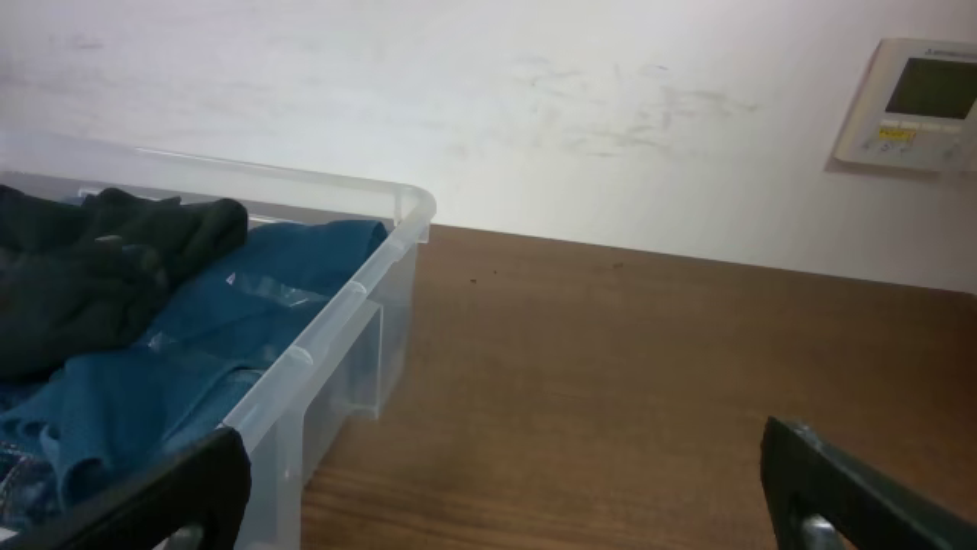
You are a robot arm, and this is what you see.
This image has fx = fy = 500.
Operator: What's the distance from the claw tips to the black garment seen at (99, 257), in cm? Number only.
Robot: 25.0
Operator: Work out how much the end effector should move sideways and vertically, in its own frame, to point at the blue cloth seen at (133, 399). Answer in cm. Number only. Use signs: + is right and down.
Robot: (-14.7, 6.2)
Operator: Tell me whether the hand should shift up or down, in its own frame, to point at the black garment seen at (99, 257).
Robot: down
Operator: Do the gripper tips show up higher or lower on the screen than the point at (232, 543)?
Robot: higher
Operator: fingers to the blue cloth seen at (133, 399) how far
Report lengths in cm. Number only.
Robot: 18.3
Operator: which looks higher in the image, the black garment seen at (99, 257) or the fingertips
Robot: the black garment seen at (99, 257)
